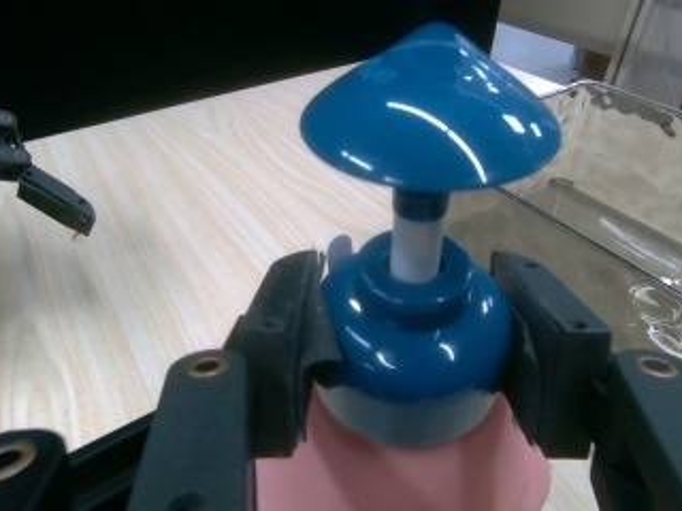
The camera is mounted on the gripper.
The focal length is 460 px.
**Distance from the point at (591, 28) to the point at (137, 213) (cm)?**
Somewhere around 171.3 centimeters.

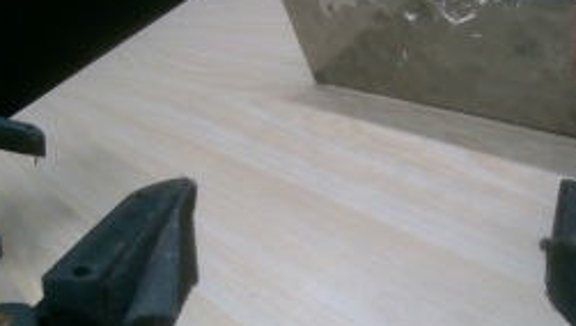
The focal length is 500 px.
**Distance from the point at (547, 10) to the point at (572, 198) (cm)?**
Somewhere around 14.7 centimeters.

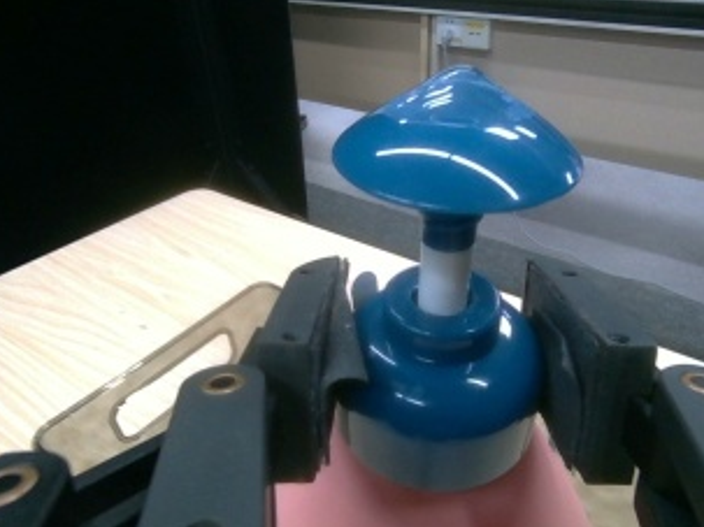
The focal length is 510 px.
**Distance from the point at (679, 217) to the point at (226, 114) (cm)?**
Somewhere around 166.5 centimeters.

